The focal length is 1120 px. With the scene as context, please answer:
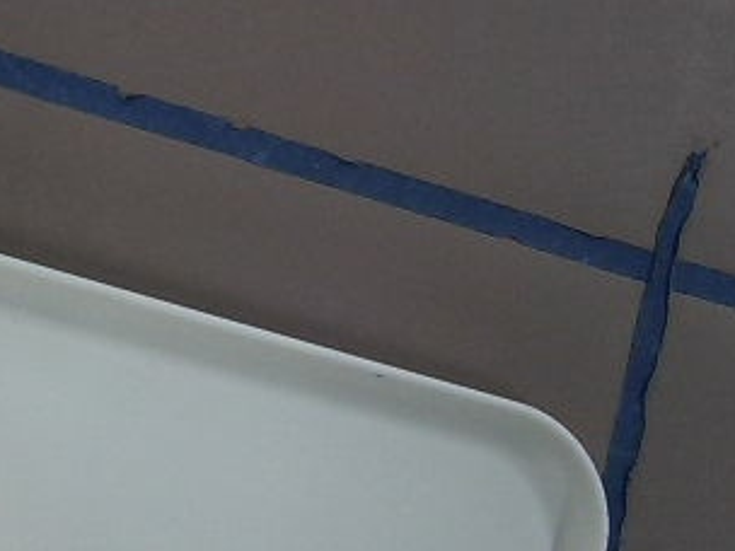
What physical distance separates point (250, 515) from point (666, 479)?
0.124 m

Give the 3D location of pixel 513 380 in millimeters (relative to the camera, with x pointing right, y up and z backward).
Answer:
(43, -31, -328)

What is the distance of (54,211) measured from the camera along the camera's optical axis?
30.7 centimetres

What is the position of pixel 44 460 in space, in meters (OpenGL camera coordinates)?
(-0.086, -0.049, -0.296)

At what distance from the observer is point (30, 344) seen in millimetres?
299

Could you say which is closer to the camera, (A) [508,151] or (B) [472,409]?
(B) [472,409]

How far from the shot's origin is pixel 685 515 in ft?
1.093

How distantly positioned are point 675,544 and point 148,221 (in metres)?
0.180

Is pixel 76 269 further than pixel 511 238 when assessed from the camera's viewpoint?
No

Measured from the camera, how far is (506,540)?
318 mm

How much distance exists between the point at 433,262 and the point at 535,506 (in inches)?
3.00

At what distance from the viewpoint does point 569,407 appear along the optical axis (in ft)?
1.083

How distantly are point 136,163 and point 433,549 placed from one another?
0.137 metres

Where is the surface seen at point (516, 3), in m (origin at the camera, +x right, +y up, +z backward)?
(0.045, 0.082, -0.344)

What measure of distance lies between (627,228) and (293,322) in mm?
106

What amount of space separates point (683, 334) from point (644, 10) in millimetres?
100

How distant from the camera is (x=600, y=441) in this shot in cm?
33.1

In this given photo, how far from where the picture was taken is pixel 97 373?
11.88 inches

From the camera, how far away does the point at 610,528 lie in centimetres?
32.8

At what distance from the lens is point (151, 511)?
0.983 feet
